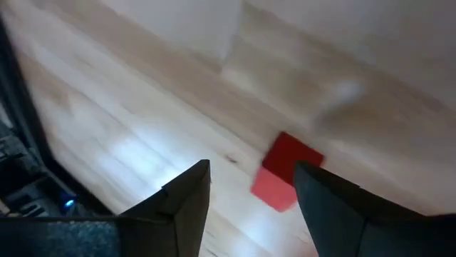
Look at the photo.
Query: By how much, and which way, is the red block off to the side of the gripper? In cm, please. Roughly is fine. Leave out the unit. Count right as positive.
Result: 2
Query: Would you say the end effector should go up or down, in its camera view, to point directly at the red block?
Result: down
